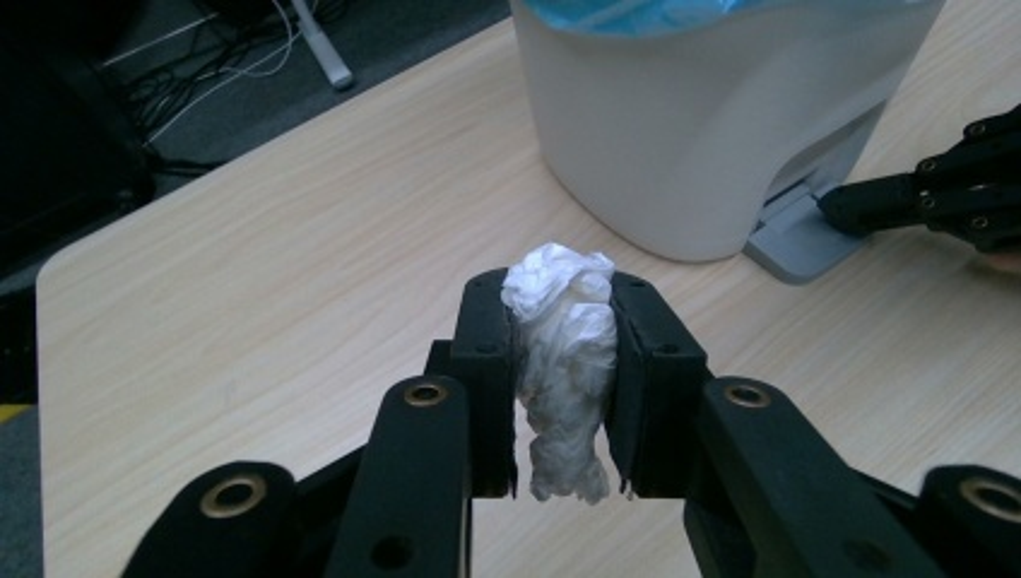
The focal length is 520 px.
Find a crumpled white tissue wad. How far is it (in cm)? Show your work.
Pixel: (557, 362)
Edge pixels: (558, 246), (558, 494)
Size in pixels = 494 - 246 = 248 px
Physical size ≈ 4.6 cm
Distance = focal length · physical size / size in pixels = 520 · 4.6 / 248 = 9.6 cm
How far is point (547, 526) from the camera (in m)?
0.230
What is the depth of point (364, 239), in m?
0.353
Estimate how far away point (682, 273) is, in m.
0.296
